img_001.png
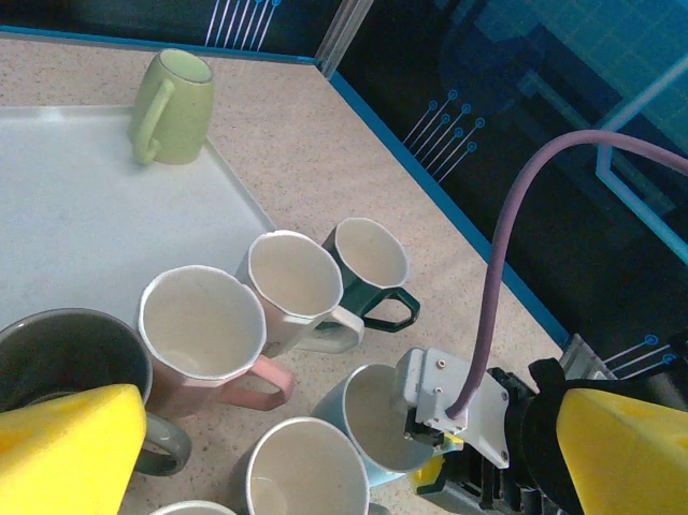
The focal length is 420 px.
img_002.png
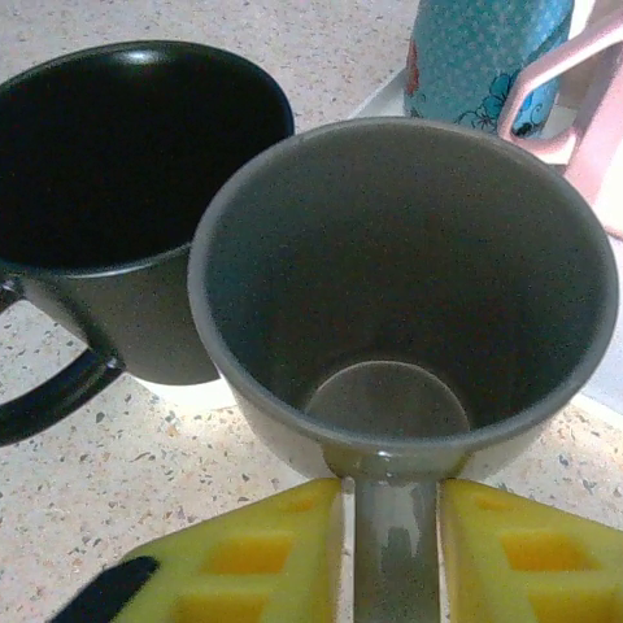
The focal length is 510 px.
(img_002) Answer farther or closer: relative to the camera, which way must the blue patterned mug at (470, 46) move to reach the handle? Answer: closer
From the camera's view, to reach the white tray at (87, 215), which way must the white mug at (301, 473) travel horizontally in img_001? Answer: left
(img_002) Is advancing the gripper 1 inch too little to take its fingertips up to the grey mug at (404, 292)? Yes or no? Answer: yes
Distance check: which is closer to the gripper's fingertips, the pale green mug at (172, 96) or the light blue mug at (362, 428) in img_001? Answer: the light blue mug
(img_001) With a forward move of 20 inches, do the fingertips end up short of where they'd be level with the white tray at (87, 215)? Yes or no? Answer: no
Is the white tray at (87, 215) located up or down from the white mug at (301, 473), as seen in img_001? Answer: up
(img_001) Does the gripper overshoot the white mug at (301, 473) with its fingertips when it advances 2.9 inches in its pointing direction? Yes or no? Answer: no
